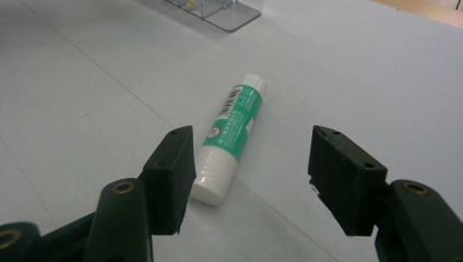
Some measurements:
Q: Grasp planning: width of the glue stick? Use centimeters.
A: 2.3
Q: Looking at this photo, what's the depth of the glue stick? Use centimeters.
A: 13.8
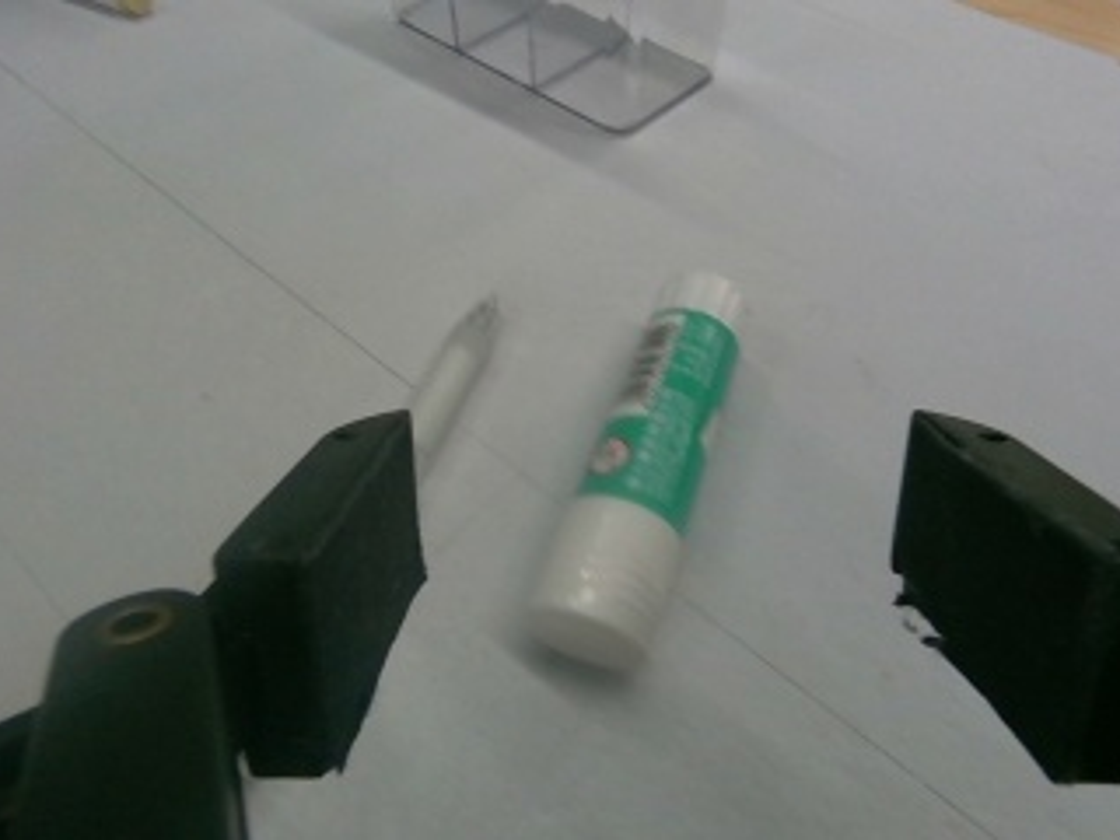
Q: Looking at this photo, what's the depth of the glue stick? Use centimeters.
A: 14.4
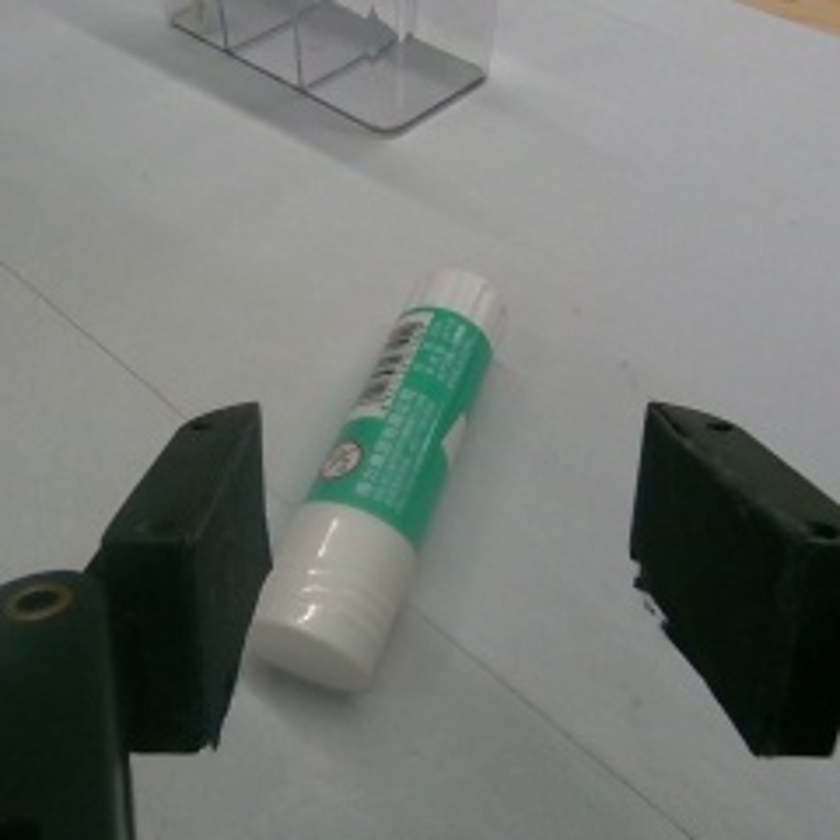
Q: Looking at this photo, what's the depth of the glue stick? Use centimeters.
A: 13.9
